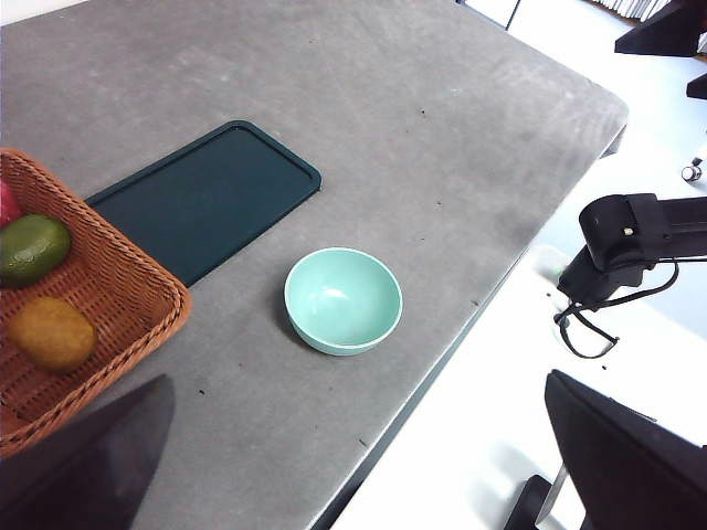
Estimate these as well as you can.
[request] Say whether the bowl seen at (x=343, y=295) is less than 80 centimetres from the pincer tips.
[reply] Yes
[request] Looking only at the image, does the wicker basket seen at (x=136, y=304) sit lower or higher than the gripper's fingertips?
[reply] Higher
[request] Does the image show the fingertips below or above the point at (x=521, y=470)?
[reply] Above
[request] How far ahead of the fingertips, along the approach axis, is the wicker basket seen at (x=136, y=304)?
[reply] 343 millimetres
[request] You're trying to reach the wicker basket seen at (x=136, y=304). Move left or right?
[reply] Left
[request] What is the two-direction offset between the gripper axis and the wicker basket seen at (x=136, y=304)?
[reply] Left 221 millimetres, then down 137 millimetres
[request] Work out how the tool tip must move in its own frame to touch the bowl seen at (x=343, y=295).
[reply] Left 22 millimetres, then down 157 millimetres, then forward 409 millimetres
